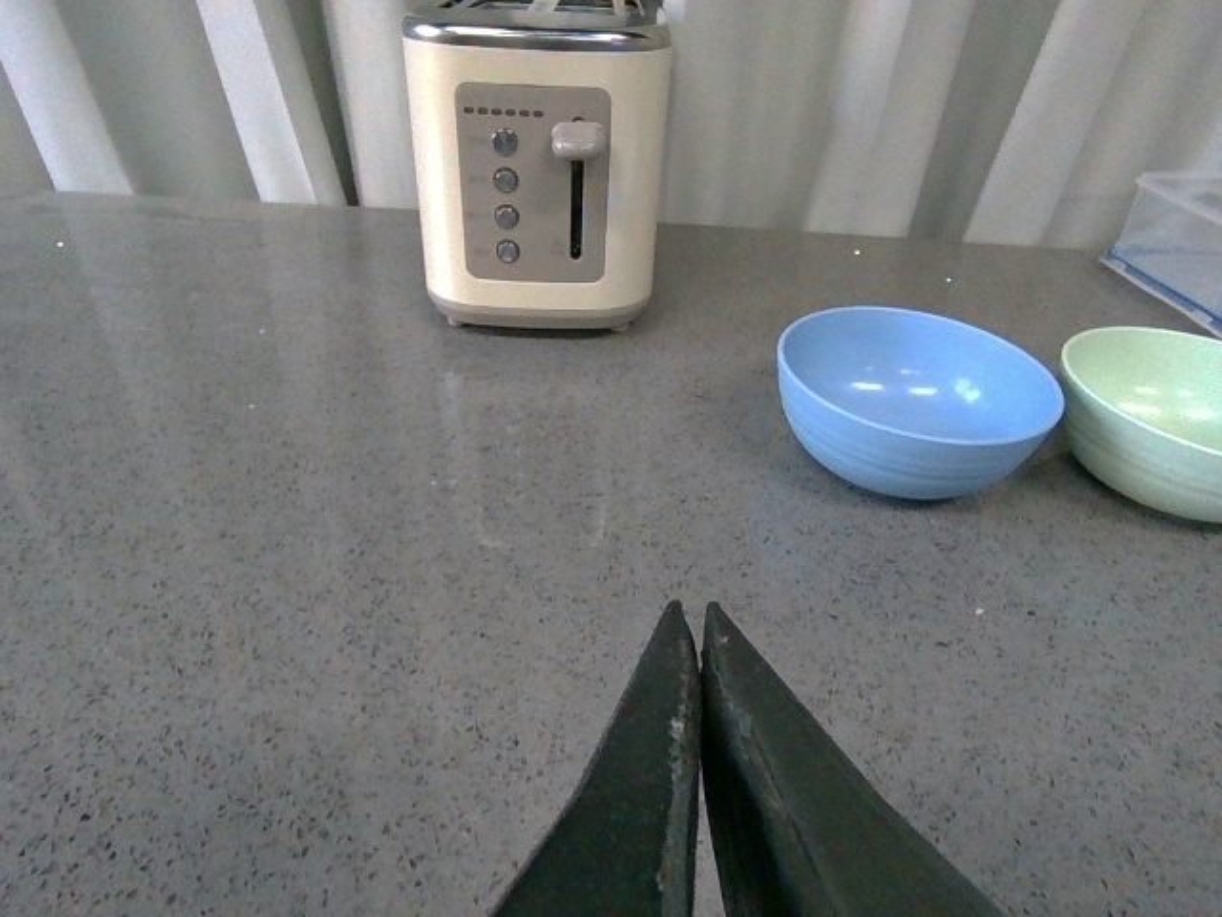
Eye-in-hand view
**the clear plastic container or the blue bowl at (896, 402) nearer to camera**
the blue bowl

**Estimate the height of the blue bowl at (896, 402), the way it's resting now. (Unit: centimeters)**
5.7 centimeters

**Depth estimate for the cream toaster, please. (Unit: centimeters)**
41.4 centimeters

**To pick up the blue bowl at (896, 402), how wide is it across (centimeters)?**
11.6 centimeters

